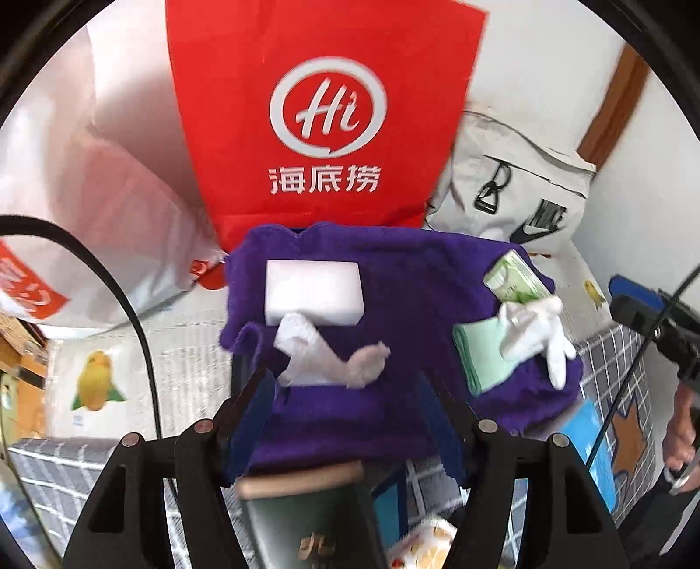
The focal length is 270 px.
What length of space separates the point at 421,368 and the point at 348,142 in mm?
198

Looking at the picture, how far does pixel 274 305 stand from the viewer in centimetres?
20.4

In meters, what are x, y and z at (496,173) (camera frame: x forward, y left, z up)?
(0.239, -0.169, 0.145)

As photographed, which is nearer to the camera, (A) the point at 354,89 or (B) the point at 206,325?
(A) the point at 354,89

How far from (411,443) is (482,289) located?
197mm

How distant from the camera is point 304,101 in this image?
147mm

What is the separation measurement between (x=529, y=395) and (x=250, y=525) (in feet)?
0.865

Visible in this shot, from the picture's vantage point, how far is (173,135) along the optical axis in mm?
195

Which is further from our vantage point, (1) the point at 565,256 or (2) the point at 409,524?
(1) the point at 565,256

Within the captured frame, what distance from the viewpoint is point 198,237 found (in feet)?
0.820

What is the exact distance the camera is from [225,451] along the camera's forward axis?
2.55 inches

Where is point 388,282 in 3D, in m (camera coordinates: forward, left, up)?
(0.266, -0.044, 0.020)

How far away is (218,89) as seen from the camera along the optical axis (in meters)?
0.123

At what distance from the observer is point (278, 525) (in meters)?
0.108

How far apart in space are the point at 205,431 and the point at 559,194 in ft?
1.416

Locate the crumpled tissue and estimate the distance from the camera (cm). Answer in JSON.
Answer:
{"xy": [324, 355], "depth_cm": 18.5}

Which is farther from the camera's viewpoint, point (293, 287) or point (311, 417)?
point (293, 287)

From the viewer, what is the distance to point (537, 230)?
283 mm

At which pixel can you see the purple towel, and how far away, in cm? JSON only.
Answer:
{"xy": [411, 280], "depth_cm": 27.1}
